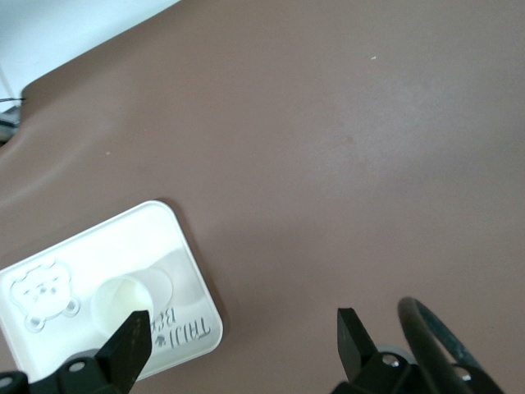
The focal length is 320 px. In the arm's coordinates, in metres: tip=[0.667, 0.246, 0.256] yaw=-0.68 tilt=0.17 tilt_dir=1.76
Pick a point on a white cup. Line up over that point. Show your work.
White cup: pixel (146, 289)
Spot straight below the gripper: (281, 242)
Error right in the picture ≈ -0.189 m
Error up in the picture ≈ -0.068 m
Picture right, in the arm's axes = (cos(yaw), sin(yaw)) = (cos(-0.68), sin(-0.68)) = (0.778, -0.629)
Picture up, in the arm's axes = (-sin(yaw), cos(yaw)) = (0.629, 0.778)
Move = error right × picture right + error up × picture up = -0.189 × (0.778, -0.629) + (-0.068) × (0.629, 0.778) = (-0.190, 0.066) m
New position = tip + move = (0.667, 0.246) + (-0.190, 0.066) = (0.477, 0.312) m
Distance to move = √((-0.190)² + 0.066²) = 0.201 m
Lined up already (within 0.02 m)? 0.201 ≥ 0.02, so no
